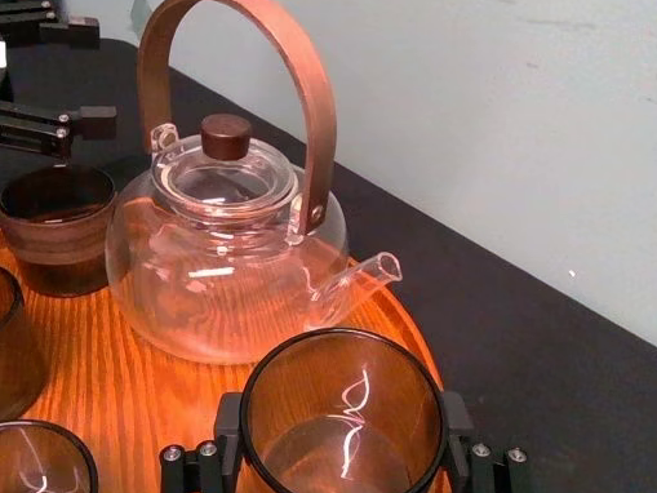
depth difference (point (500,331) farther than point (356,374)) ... 151 mm
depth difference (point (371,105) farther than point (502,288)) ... 88 mm
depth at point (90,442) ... 247 mm
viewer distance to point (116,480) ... 233 mm
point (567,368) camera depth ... 325 mm
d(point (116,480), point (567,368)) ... 271 mm
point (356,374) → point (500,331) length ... 185 mm
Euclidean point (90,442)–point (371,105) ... 357 mm
